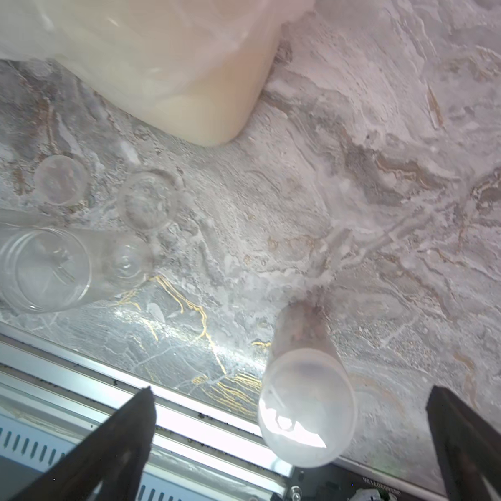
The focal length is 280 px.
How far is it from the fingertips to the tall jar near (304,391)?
around 6.1cm
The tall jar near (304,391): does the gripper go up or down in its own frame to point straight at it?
down
